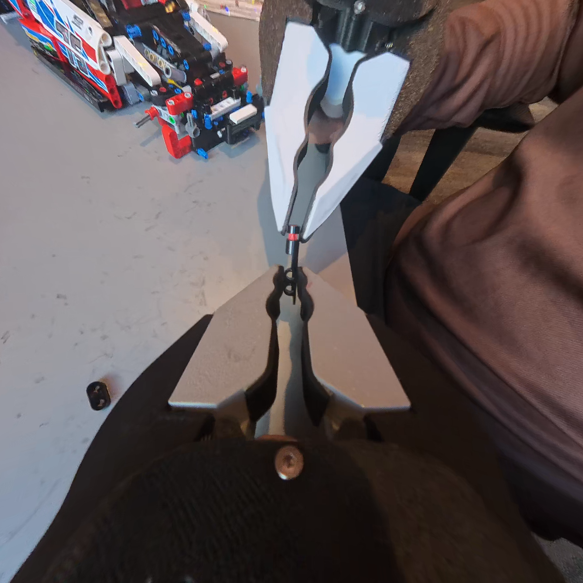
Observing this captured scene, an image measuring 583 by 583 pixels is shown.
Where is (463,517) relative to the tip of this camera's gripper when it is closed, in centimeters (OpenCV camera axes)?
(3.0, 5.5, -10.9)

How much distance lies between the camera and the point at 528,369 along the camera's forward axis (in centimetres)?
15.9

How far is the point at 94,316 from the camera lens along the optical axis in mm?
148

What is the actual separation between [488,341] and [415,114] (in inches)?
9.32

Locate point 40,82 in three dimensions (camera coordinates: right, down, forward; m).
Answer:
(-0.218, -0.182, 0.212)

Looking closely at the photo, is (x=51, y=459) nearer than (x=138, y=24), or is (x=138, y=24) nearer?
(x=51, y=459)

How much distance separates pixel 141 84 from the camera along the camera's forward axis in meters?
0.21

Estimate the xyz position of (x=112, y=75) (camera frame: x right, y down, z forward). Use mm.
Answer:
(-143, -173, 196)

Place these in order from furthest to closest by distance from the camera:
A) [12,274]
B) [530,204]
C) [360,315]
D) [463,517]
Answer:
[530,204] → [12,274] → [360,315] → [463,517]

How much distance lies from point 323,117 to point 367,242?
15.9 centimetres

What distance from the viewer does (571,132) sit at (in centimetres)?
17.9

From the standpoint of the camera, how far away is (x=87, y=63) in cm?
19.3

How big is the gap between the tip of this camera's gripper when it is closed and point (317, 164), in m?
0.13

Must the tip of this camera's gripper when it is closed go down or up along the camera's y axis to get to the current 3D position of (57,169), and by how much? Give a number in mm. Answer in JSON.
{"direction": "up", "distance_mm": 76}

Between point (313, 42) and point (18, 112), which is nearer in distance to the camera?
point (313, 42)

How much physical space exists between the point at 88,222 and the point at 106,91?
0.12 m

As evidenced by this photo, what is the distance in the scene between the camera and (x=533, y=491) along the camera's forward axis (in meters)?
0.19

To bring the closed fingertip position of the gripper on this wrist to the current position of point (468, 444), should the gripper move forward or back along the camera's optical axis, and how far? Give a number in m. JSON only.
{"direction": "back", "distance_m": 0.096}

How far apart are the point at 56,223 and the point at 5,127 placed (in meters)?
0.10

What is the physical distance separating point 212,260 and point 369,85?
0.450 ft

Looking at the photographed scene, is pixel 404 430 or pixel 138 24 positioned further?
pixel 138 24

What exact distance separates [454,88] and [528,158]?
10.8 cm

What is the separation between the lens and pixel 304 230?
0.452 ft

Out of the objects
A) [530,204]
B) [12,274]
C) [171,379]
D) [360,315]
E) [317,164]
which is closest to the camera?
[171,379]

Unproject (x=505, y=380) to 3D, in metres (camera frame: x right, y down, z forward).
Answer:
(0.146, 0.060, 0.166)

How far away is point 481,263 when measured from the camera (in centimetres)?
19.0

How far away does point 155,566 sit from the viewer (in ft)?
0.12
